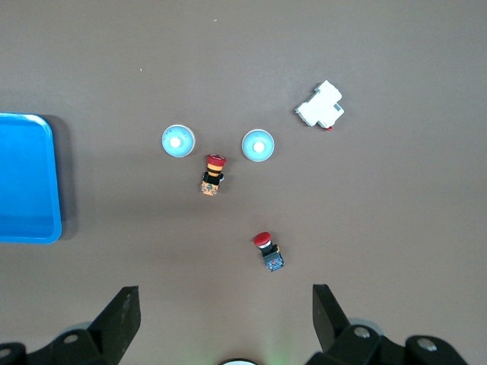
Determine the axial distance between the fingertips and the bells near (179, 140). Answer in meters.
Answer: 0.400 meters
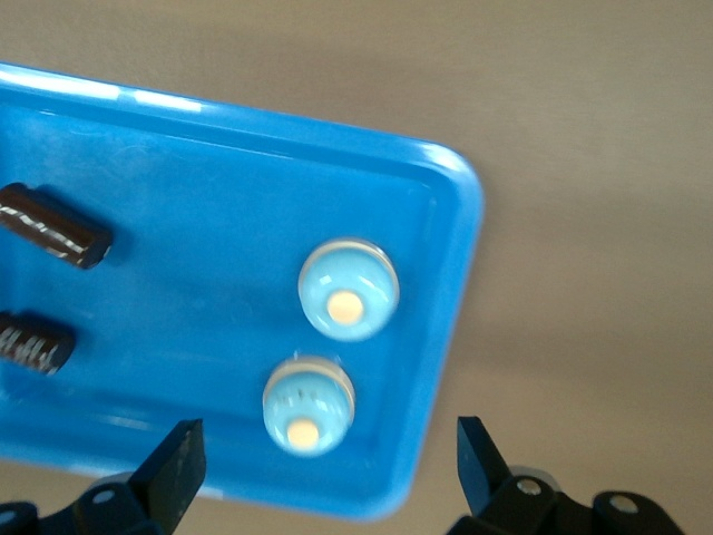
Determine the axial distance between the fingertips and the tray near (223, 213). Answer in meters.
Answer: 0.128 meters
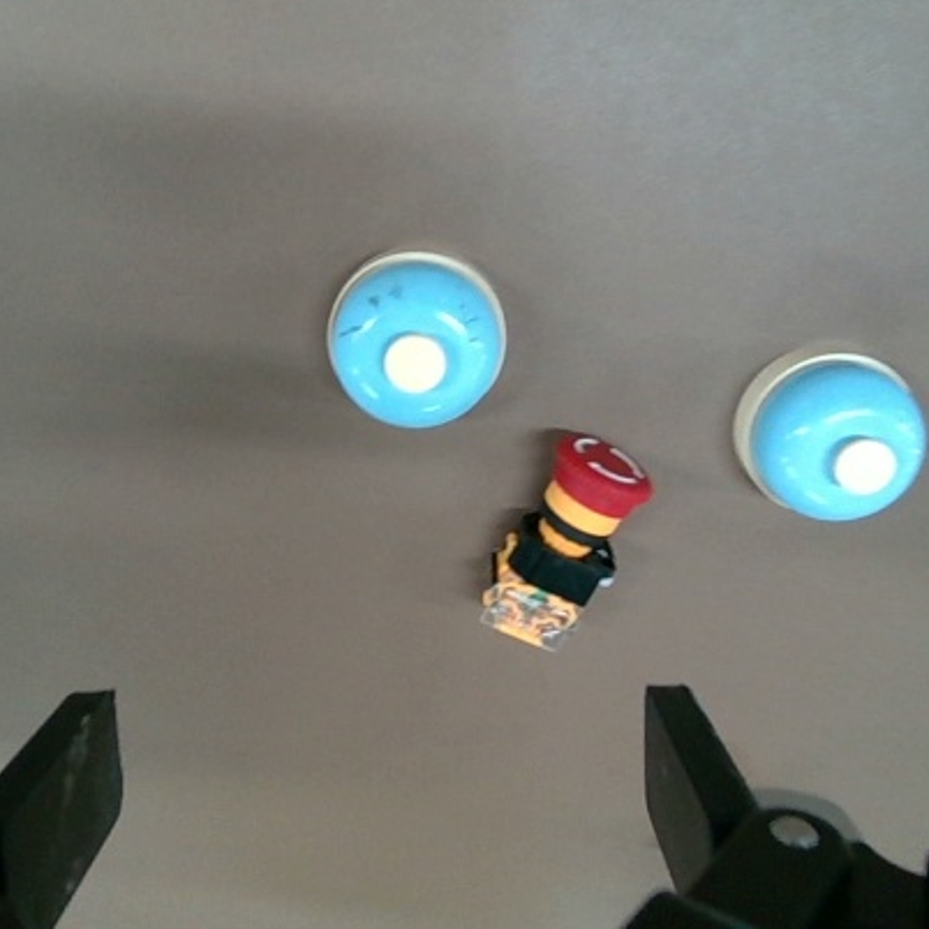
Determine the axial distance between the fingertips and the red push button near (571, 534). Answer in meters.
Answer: 0.160 meters
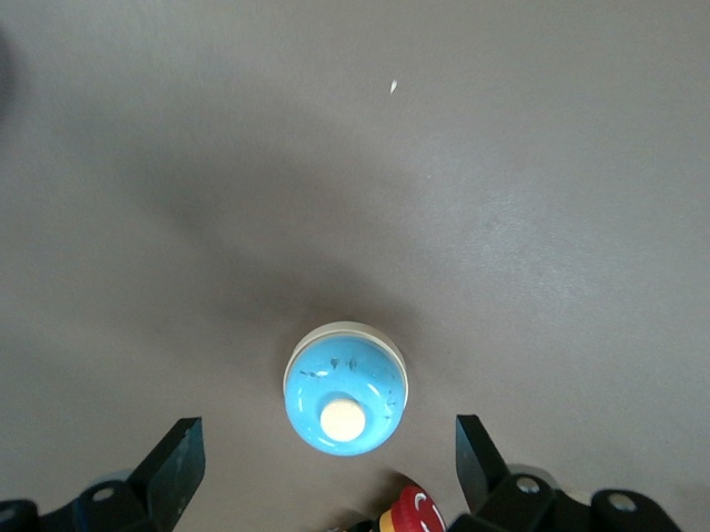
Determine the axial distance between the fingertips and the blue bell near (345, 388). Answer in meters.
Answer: 0.028 meters
